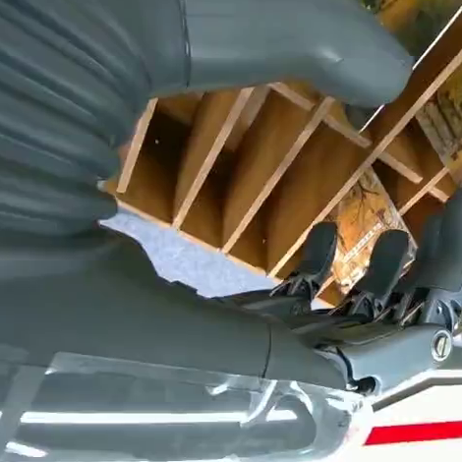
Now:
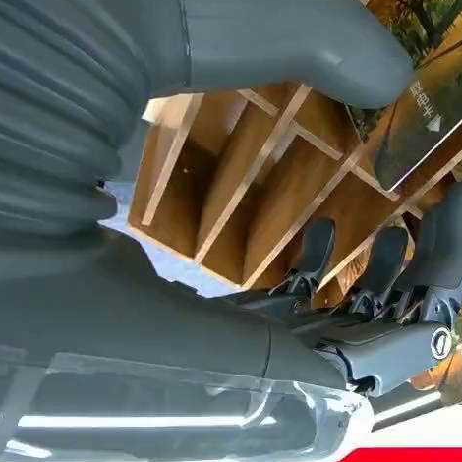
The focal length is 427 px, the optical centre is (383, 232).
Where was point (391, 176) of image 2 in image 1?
[361, 117]
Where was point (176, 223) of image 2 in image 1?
[151, 190]
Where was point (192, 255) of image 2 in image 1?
[169, 220]
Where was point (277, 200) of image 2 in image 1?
[251, 161]
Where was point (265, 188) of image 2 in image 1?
[238, 153]
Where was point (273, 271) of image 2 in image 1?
[251, 235]
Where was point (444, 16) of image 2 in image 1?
out of view
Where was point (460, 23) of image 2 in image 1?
out of view
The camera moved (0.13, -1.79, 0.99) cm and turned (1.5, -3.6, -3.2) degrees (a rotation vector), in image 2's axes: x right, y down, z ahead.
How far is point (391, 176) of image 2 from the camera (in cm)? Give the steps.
Same point in image 1: (361, 117)
Lens distortion: small
With the camera's turn undone = (361, 117) rotated by (-1.5, 3.6, 3.2) degrees = (394, 129)
Parallax in y = 129 − 176 = -47 px
Pixels from centre = 129 − 232 = -103 px
Depth = (focal length × move down − pixels from centre × move ahead) ÷ parallax = (427 × (-1.79) − (-103) × 0.99) ÷ (-47) = (-764.33 − (-101.97)) ÷ (-47) = -662.36 ÷ (-47) = 14.1 cm
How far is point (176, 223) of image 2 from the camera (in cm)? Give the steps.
Same point in image 1: (151, 190)
Lens distortion: small
With the camera's turn undone = (151, 190) rotated by (-1.5, 3.6, 3.2) degrees = (187, 191)
Parallax in y = 191 − 223 = -32 px
Pixels from centre = 191 − 232 = -41 px
Depth = (focal length × move down − pixels from centre × move ahead) ÷ parallax = (427 × (-1.79) − (-41) × 0.99) ÷ (-32) = (-764.33 − (-40.59)) ÷ (-32) = -723.74 ÷ (-32) = 22.6 cm
